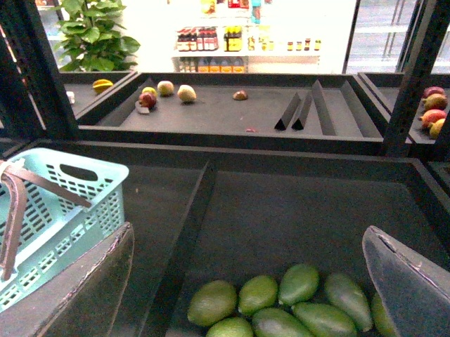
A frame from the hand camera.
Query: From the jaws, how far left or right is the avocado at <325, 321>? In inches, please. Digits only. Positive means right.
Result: 5.9
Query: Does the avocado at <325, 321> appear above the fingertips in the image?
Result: no
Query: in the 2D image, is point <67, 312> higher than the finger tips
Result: no
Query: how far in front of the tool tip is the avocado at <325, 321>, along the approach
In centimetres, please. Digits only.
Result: 18.3
